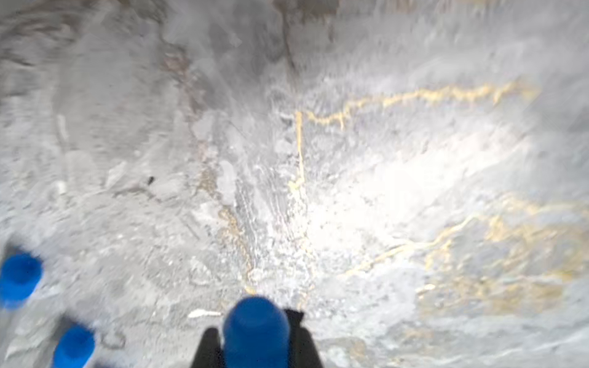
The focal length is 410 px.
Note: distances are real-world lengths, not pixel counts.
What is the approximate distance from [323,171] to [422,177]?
3.5 centimetres

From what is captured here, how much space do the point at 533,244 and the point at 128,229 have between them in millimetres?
155

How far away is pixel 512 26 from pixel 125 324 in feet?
0.639

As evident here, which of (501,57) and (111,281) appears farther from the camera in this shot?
(111,281)

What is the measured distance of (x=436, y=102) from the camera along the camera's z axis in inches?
5.34

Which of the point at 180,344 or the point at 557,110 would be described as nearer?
the point at 557,110

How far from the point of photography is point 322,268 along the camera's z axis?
0.172 m

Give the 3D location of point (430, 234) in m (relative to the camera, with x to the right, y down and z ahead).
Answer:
(0.049, 0.016, 0.159)

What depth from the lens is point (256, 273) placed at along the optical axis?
17.7 centimetres

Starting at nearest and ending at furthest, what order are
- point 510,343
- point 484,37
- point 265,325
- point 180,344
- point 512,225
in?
point 265,325, point 484,37, point 512,225, point 510,343, point 180,344

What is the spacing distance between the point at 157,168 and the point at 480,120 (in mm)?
117

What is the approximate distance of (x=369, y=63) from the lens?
132 mm

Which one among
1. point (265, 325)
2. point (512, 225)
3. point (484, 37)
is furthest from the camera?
point (512, 225)

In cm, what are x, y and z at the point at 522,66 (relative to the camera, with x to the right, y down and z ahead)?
(6.9, -3.5, 12.8)

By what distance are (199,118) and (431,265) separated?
0.331 feet

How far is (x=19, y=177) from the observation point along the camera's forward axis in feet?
0.556

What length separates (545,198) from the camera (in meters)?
0.147

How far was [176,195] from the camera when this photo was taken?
0.164 m

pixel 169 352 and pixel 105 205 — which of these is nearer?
pixel 105 205

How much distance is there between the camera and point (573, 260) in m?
0.157

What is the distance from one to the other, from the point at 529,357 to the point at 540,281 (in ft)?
0.113

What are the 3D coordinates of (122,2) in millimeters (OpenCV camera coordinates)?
(-59, -58, 131)

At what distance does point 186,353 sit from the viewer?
20.4 centimetres
